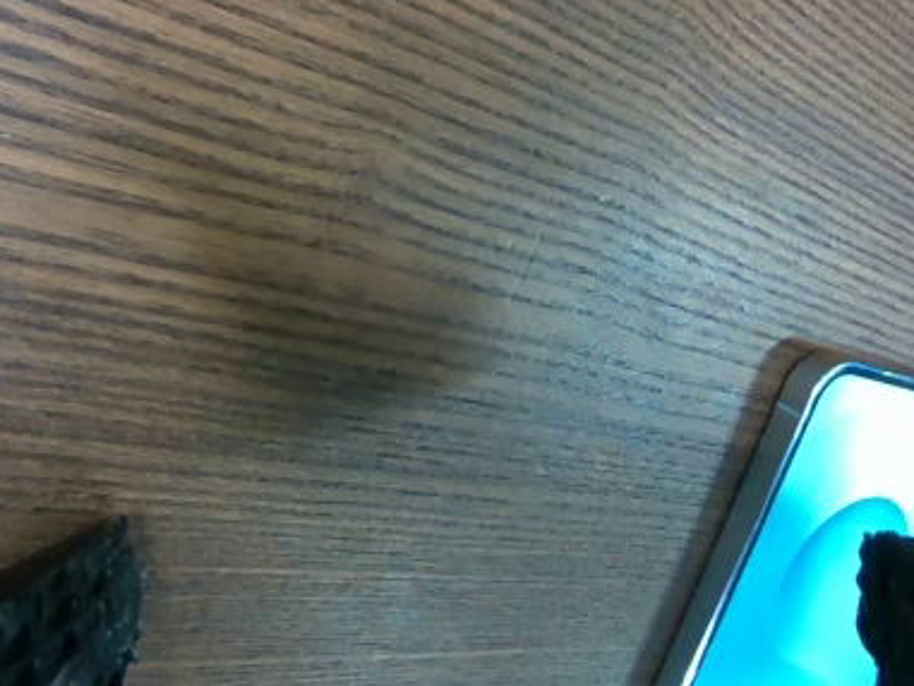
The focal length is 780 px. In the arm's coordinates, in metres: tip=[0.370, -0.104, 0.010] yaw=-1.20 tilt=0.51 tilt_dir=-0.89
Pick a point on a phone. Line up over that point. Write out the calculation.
Phone: pixel (881, 440)
Spot straight below the gripper: (428, 477)
Gap right in the image ≈ 0.094 m
Gap up in the image ≈ -0.013 m (as if seen from straight overhead; perspective puts the point's pixel above the landing spot)
Image right, in the arm's axes = (cos(yaw), sin(yaw)) = (cos(-1.20), sin(-1.20)) = (0.362, -0.932)
Image up, in the arm's axes = (-sin(yaw), cos(yaw)) = (0.932, 0.362)
Move = gap right × image right + gap up × image up = 0.094 × (0.362, -0.932) + (-0.013) × (0.932, 0.362) = (0.022, -0.092) m
Goal = tip + move = (0.370, -0.104) + (0.022, -0.092) = (0.392, -0.196) m
Length of the move = √(0.022² + (-0.092)²) = 0.095 m
Lined up already (within 0.02 m)? 0.095 ≥ 0.02, so no
